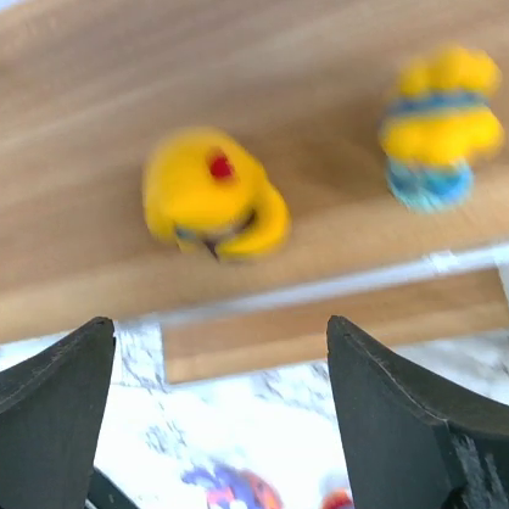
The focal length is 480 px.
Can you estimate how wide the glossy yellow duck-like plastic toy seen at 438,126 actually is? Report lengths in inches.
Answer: 1.2 inches.
